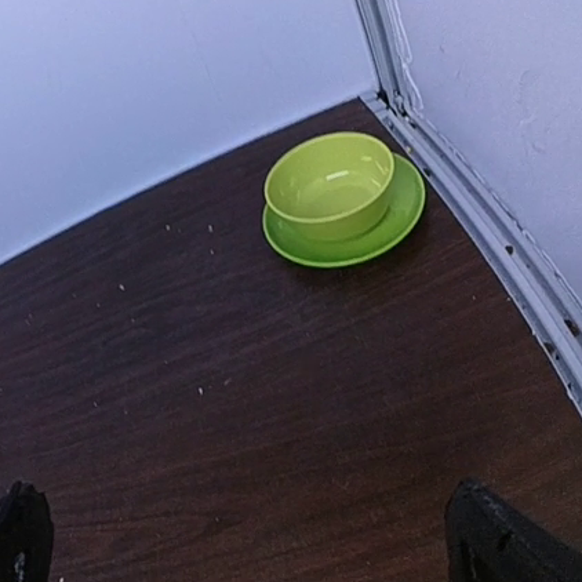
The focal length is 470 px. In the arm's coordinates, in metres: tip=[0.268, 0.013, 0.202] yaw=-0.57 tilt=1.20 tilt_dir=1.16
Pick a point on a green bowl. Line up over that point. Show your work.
Green bowl: at (328, 185)
Where the gripper would land: (372, 574)
Offset right in the picture: about 0.018 m (as if seen from straight overhead; perspective puts the point's pixel left of the landing spot)
Offset up in the picture: about 0.323 m
Picture right, in the arm's axes = (cos(yaw), sin(yaw)) = (cos(-0.57), sin(-0.57)) = (0.842, -0.540)
Picture up, in the arm's axes = (-sin(yaw), cos(yaw)) = (0.540, 0.842)
Move = offset right * picture right + offset up * picture up = 0.018 * (0.842, -0.540) + 0.323 * (0.540, 0.842) = (0.190, 0.262) m
Target = tip + move = (0.268, 0.013) + (0.190, 0.262) = (0.458, 0.275) m
Distance to move = sqrt(0.190^2 + 0.262^2) = 0.324 m
Lined up before moving (within 0.02 m)? 0.324 >= 0.02, so no
